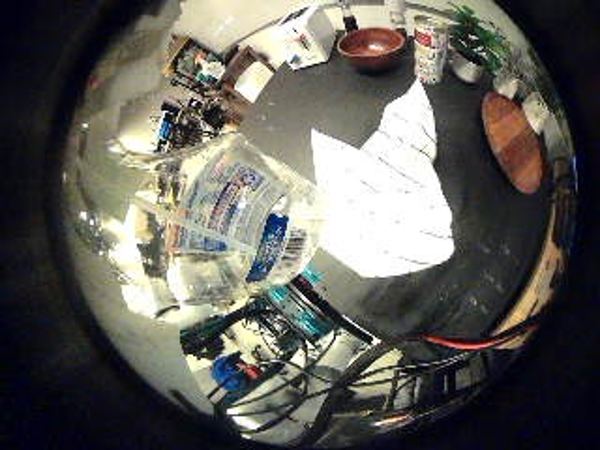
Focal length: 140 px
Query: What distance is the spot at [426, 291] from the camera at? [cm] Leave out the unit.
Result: 21
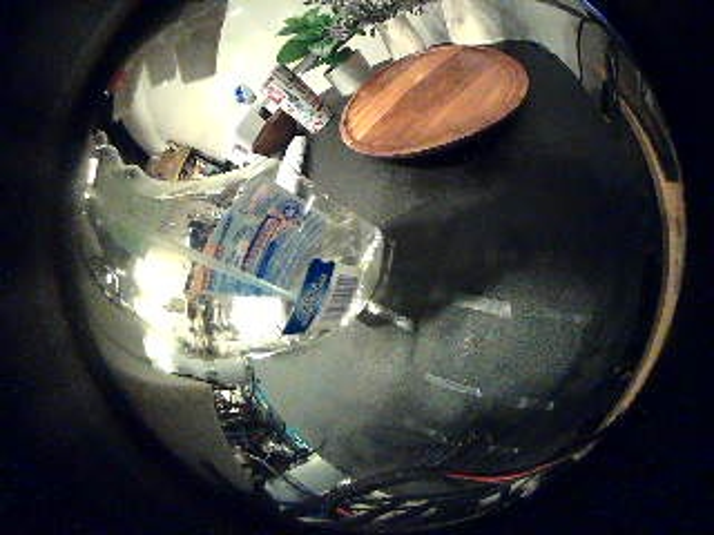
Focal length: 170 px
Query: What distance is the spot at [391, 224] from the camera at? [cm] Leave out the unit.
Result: 17
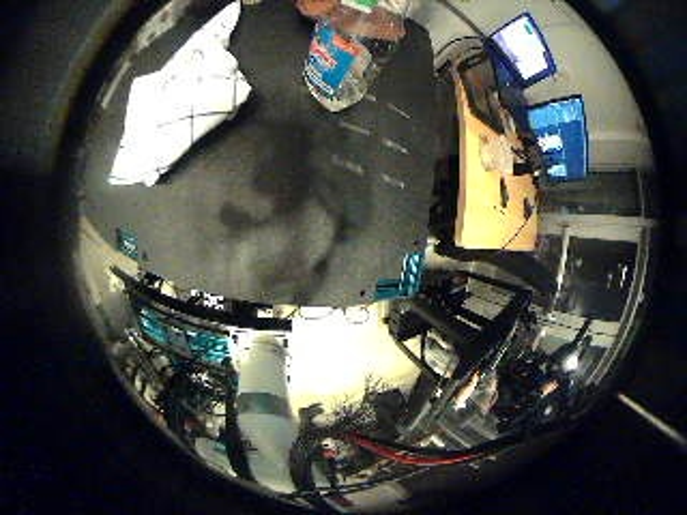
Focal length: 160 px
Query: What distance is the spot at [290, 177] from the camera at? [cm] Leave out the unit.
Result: 20
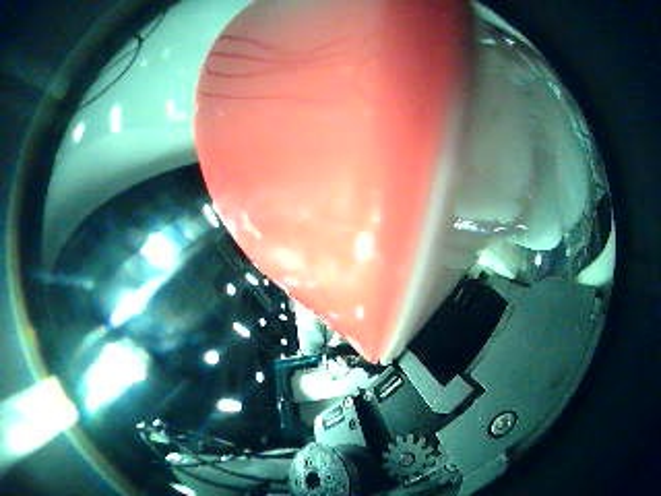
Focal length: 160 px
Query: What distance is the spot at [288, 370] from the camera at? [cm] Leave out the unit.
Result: 58
